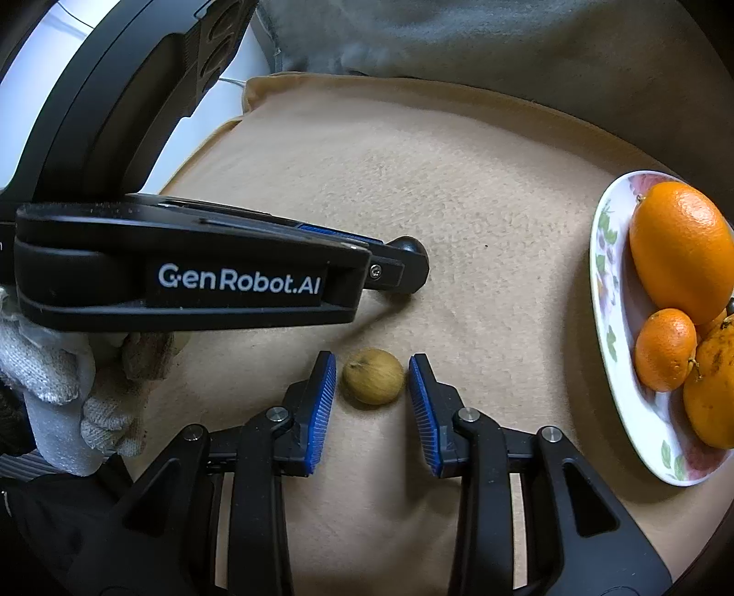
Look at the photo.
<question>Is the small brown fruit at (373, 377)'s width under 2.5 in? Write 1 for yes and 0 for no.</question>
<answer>1</answer>
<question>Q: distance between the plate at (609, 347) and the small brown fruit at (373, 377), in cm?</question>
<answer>9.9</answer>
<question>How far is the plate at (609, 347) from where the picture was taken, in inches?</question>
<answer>3.1</answer>
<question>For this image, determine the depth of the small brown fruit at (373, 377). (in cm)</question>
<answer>11.2</answer>
